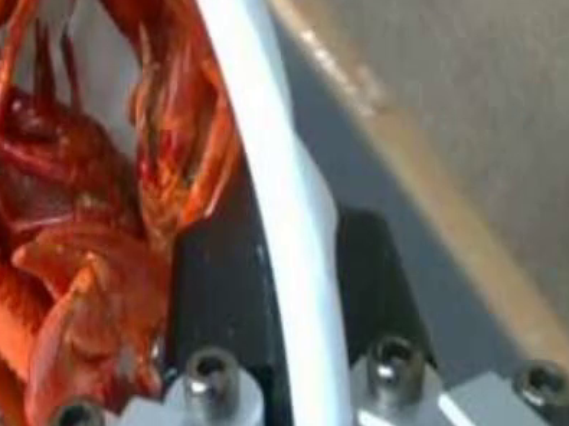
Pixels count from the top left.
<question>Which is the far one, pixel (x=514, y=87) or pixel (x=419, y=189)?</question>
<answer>pixel (x=514, y=87)</answer>
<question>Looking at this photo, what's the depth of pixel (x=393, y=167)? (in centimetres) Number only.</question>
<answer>23.2</answer>
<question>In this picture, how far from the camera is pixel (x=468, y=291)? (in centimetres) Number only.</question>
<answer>21.9</answer>
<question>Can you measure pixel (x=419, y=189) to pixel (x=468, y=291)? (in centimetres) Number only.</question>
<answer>2.8</answer>
